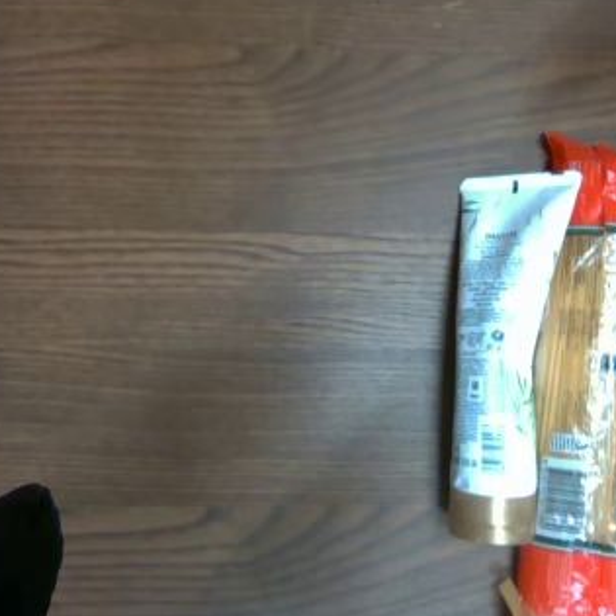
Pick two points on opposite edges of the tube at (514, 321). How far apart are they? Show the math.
Physical span: about 20.9 cm
Edges: (507, 544), (520, 175)
Span in the image = sqrt((520 - 507)^2 + (544 - 175)^2) = 369 px
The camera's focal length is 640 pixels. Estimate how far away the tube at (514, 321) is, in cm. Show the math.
Depth = focal length * physical span / span in the image = 640 * 20.9 / 369 = 36.2 cm
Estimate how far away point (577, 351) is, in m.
0.362
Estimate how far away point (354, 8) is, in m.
0.413
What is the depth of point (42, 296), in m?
0.374
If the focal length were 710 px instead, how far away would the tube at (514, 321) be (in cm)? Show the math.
Depth = focal length * physical span / span in the image = 710 * 20.9 / 369 = 40.2 cm
